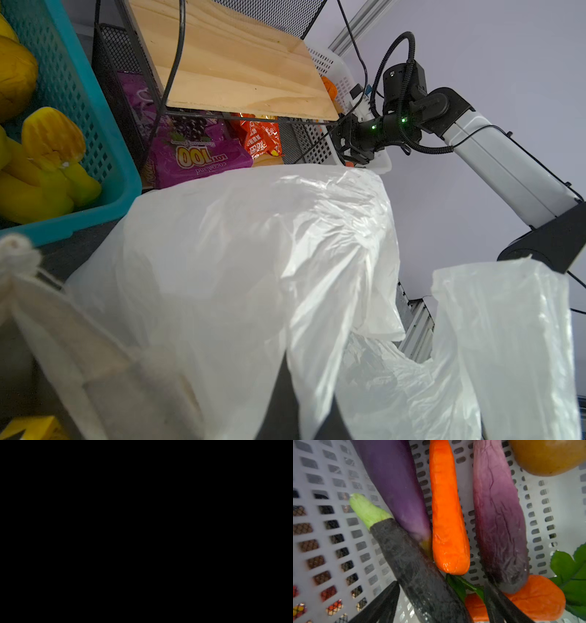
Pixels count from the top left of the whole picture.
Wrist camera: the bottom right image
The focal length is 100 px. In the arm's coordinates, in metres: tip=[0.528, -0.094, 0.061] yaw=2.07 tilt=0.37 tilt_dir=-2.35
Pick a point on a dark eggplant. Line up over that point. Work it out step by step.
Dark eggplant: at (419, 574)
Spot straight below the gripper: (440, 586)
Offset right in the image ≈ -0.014 m
Offset up in the image ≈ 0.018 m
Image right, in the arm's axes = (cos(yaw), sin(yaw)) = (cos(2.07), sin(2.07)) = (-0.479, 0.878)
Image up, in the arm's axes = (-sin(yaw), cos(yaw)) = (-0.878, -0.479)
Move = offset right × image right + offset up × image up = -0.014 × (-0.479, 0.878) + 0.018 × (-0.878, -0.479) = (-0.009, -0.021) m
Target = tip + move = (0.528, -0.094) + (-0.009, -0.021) = (0.519, -0.115) m
Length of the move = √((-0.009)² + (-0.021)²) = 0.023 m
Lined up already (within 0.02 m)? 0.023 ≥ 0.02, so no
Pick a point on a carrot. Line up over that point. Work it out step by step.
Carrot: at (448, 519)
Spot straight below the gripper: (440, 586)
Offset right in the image ≈ 0.007 m
Offset up in the image ≈ 0.057 m
Image right, in the arm's axes = (cos(yaw), sin(yaw)) = (cos(2.07), sin(2.07)) = (-0.479, 0.878)
Image up, in the arm's axes = (-sin(yaw), cos(yaw)) = (-0.878, -0.479)
Move = offset right × image right + offset up × image up = 0.007 × (-0.479, 0.878) + 0.057 × (-0.878, -0.479) = (-0.053, -0.021) m
Target = tip + move = (0.528, -0.094) + (-0.053, -0.021) = (0.475, -0.115) m
Length of the move = √((-0.053)² + (-0.021)²) = 0.057 m
Lined up already (within 0.02 m)? 0.057 ≥ 0.02, so no
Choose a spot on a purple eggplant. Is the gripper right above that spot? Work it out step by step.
Purple eggplant: at (499, 519)
Spot straight below the gripper: (440, 586)
Offset right in the image ≈ 0.049 m
Offset up in the image ≈ 0.058 m
Image right, in the arm's axes = (cos(yaw), sin(yaw)) = (cos(2.07), sin(2.07)) = (-0.479, 0.878)
Image up, in the arm's axes = (-sin(yaw), cos(yaw)) = (-0.878, -0.479)
Move = offset right × image right + offset up × image up = 0.049 × (-0.479, 0.878) + 0.058 × (-0.878, -0.479) = (-0.074, 0.015) m
Target = tip + move = (0.528, -0.094) + (-0.074, 0.015) = (0.454, -0.079) m
Length of the move = √((-0.074)² + 0.015²) = 0.076 m
Lined up (within 0.02 m)? 0.076 ≥ 0.02, so no
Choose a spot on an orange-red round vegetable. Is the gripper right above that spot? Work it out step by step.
Orange-red round vegetable: at (540, 596)
Spot straight below the gripper: (440, 586)
Offset right in the image ≈ 0.091 m
Offset up in the image ≈ -0.009 m
Image right, in the arm's axes = (cos(yaw), sin(yaw)) = (cos(2.07), sin(2.07)) = (-0.479, 0.878)
Image up, in the arm's axes = (-sin(yaw), cos(yaw)) = (-0.878, -0.479)
Move = offset right × image right + offset up × image up = 0.091 × (-0.479, 0.878) + (-0.009) × (-0.878, -0.479) = (-0.036, 0.084) m
Target = tip + move = (0.528, -0.094) + (-0.036, 0.084) = (0.492, -0.010) m
Length of the move = √((-0.036)² + 0.084²) = 0.091 m
Lined up (within 0.02 m)? 0.091 ≥ 0.02, so no
